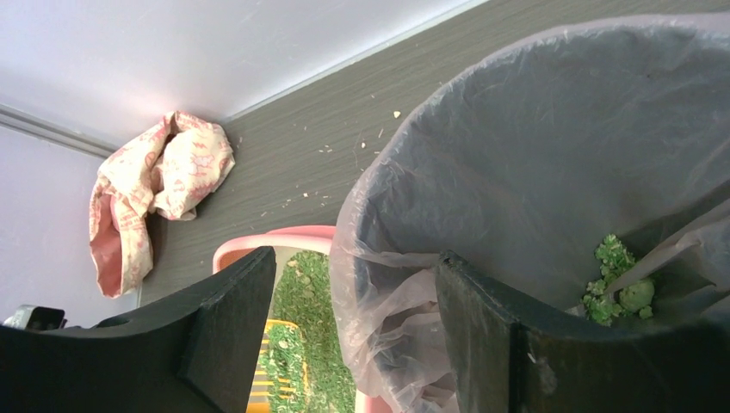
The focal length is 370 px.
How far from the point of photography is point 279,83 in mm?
689

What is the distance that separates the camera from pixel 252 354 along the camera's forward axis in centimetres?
12.1

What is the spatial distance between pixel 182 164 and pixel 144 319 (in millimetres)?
664

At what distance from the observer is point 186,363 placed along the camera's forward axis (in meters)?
0.075

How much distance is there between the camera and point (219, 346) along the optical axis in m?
0.092

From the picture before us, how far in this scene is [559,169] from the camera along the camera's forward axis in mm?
262

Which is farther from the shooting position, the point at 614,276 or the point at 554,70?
the point at 614,276

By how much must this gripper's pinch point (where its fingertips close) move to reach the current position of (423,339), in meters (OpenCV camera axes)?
(0.039, 0.056, 0.064)

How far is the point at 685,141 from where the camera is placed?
0.193 meters

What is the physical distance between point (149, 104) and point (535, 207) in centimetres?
73.9

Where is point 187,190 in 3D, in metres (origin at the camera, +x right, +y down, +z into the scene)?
(-0.311, -0.037, 0.665)

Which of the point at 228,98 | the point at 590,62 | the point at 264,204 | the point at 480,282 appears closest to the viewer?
the point at 480,282

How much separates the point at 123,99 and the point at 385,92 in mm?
514

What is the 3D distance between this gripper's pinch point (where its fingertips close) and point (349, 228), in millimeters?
75

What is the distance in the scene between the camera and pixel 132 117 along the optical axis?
76.1 cm

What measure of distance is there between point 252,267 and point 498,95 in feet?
0.574

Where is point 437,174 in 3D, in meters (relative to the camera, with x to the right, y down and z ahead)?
(0.049, -0.023, 0.236)

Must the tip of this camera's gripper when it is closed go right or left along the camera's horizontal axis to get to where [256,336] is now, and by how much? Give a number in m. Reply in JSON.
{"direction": "left", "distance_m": 0.032}

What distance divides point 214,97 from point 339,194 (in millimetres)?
354

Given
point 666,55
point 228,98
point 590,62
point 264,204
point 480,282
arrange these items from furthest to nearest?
point 228,98
point 264,204
point 590,62
point 666,55
point 480,282

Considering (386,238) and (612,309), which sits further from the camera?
(612,309)

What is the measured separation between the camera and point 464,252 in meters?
0.260

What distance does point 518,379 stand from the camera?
0.073 meters

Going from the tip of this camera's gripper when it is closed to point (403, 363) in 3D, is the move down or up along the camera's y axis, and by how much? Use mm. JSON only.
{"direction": "down", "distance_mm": 63}

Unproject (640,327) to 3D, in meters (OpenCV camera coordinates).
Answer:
(0.235, 0.098, 0.310)

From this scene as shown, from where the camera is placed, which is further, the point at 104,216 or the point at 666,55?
the point at 104,216

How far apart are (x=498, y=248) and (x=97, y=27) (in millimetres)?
646
